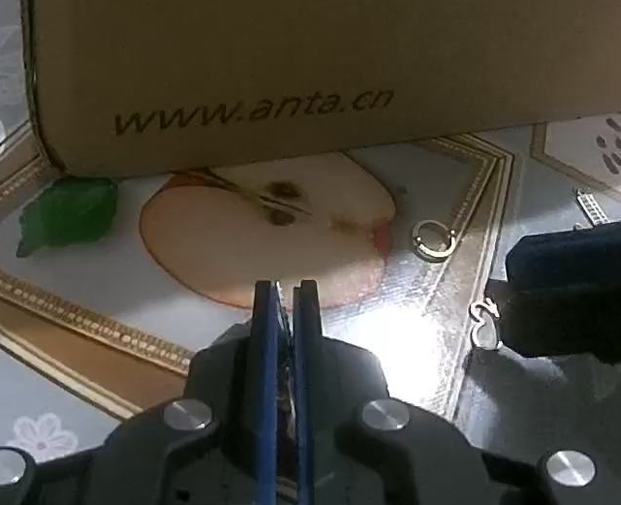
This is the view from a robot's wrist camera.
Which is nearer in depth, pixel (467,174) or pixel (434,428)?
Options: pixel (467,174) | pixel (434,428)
pixel (434,428)
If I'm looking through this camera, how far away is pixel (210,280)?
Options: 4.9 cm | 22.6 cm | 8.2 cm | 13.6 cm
13.6 cm
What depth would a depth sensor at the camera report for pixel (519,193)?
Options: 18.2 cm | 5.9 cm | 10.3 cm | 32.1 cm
18.2 cm
